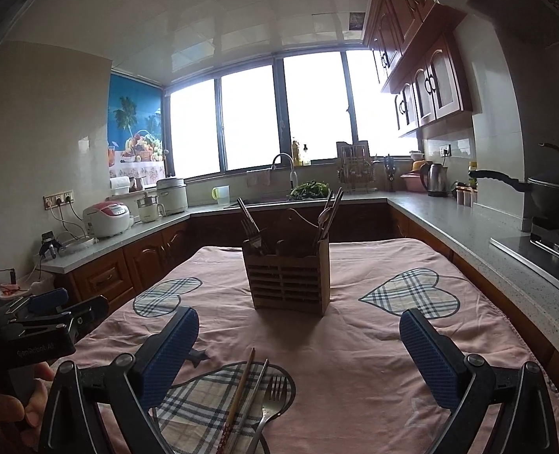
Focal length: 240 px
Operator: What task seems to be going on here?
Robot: Sorting utensils into a holder
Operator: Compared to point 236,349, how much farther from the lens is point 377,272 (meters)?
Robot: 0.21 m
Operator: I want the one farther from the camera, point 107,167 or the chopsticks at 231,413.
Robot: Point 107,167
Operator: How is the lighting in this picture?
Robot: Bright daylight from the windows is washed out, leaving much of the room in front of them fairly dim.
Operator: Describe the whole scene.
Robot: This is a kitchen with a table in the middle, covered by a pink cloth with plaid heart patterns. A brown slatted holder with utensils stands on it, and a fork and chopsticks lie nearer the camera between two dark gripper jaws. Counters with small appliances, wooden cabinets and a row of windows surround the table.
